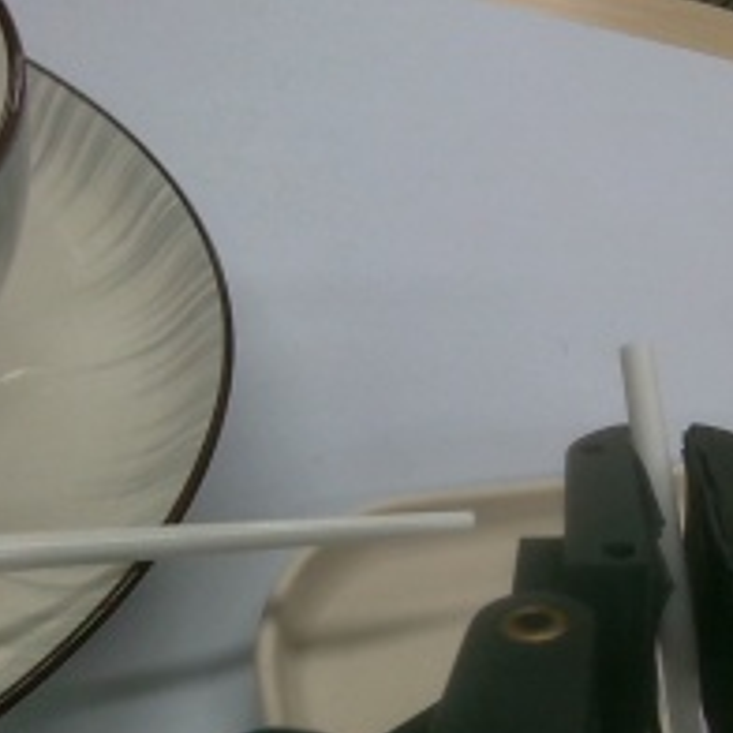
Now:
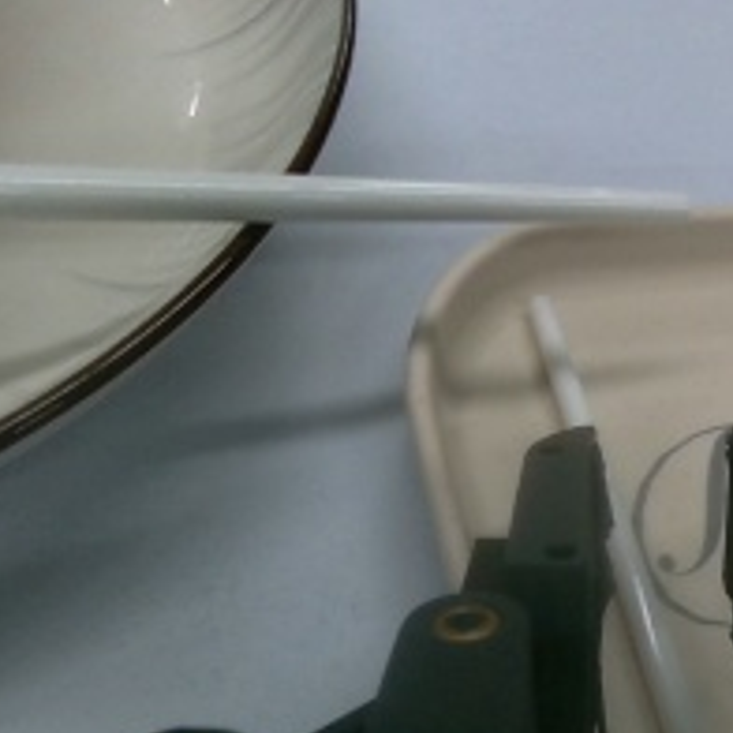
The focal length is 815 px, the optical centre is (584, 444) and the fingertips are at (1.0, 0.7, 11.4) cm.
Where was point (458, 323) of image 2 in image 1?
[303, 594]
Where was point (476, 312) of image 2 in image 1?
[321, 581]
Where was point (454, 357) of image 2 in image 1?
[299, 619]
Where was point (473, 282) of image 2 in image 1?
[317, 564]
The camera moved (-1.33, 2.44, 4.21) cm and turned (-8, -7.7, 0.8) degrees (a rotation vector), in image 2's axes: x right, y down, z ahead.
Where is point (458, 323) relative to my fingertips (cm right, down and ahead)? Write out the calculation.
Match in image 1: (303, 594)
Lens distortion: small
Corrected for the turn = (303, 594) rotated by (8, 7.7, -0.8) degrees = (425, 478)
Shift in y = 478 - 323 = 155 px
Pixels from centre = 478 - 444 = 34 px
Depth = (focal length * move down - pixels from centre * move ahead) / shift = (815 * 2.44 - 34 * 4.21) / 155 = (1988.6 - 143.14) / 155 = 1845.46 / 155 = 11.9 cm
Right of the camera = (x - centre x) * depth / focal length = (458 - 584) * 11.9 / 815 = -1.8 cm
Down from the camera = (y - centre y) * depth / focal length = (323 - 444) * 11.9 / 815 = -1.8 cm
From the fingertips = (right, down, depth) - fingertips = (-1.8, -1.8, 11.9) - (1.0, 0.7, 11.4) = (-2.8, -2.5, 0.5) cm
Between the fingers? no
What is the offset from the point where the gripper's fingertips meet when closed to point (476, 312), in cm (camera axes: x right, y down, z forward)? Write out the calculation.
Match in image 1: (321, 581)
Lens distortion: small
Corrected for the turn = (321, 581) rotated by (8, 7.7, -0.8) degrees = (441, 466)
Shift in y = 466 - 312 = 154 px
Pixels from centre = 466 - 444 = 22 px
Depth = (focal length * move down - pixels from centre * move ahead) / shift = (815 * 2.44 - 22 * 4.21) / 154 = (1988.6 - 92.62) / 154 = 1895.98 / 154 = 12.3 cm
Right of the camera = (x - centre x) * depth / focal length = (476 - 584) * 12.3 / 815 = -1.6 cm
Down from the camera = (y - centre y) * depth / focal length = (312 - 444) * 12.3 / 815 = -2.0 cm
From the fingertips = (right, down, depth) - fingertips = (-1.6, -2.0, 12.3) - (1.0, 0.7, 11.4) = (-2.6, -2.7, 0.9) cm
Between the fingers? no
